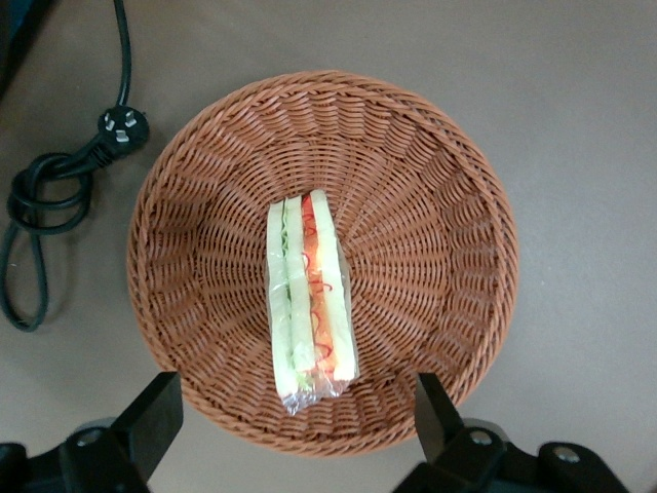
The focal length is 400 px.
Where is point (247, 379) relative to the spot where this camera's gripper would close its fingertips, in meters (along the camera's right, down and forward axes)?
(-0.060, 0.058, 0.181)

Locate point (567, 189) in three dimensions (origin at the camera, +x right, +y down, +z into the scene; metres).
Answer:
(0.199, -0.053, 0.334)

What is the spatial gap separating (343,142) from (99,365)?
12.02 inches

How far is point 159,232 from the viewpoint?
31.0 centimetres

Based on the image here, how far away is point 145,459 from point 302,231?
190 millimetres

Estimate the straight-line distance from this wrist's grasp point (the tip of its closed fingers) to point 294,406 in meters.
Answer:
0.081

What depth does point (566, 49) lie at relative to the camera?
31.9cm

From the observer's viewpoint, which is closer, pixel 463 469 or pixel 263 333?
pixel 463 469

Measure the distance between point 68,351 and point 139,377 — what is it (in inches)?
2.79

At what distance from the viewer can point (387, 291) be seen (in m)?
0.333

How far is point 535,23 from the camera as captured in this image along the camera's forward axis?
317mm

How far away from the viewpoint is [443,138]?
273mm

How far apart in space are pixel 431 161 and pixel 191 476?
1.207 ft

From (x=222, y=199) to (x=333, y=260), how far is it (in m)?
0.121

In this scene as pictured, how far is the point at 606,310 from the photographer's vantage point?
0.348 m

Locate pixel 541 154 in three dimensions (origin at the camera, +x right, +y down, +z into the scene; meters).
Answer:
(0.176, -0.081, 0.331)

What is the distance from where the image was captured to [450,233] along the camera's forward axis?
1.073 feet

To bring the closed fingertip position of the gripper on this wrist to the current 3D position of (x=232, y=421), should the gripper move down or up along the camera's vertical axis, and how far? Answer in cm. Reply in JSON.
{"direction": "down", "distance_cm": 8.2}

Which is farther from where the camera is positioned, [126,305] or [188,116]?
[126,305]

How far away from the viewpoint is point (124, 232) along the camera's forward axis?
0.354 meters

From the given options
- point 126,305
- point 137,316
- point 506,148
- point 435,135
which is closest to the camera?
point 435,135

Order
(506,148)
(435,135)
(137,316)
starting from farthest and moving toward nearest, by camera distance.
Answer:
(506,148)
(137,316)
(435,135)

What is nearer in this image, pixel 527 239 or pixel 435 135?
pixel 435 135

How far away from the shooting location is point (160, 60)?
33.1 centimetres

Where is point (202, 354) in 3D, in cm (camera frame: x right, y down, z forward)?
(-10.8, 8.7, 33.4)

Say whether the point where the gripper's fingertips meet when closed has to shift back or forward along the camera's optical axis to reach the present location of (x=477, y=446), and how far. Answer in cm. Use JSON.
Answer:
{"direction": "back", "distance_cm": 6.3}

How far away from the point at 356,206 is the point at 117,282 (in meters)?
0.228
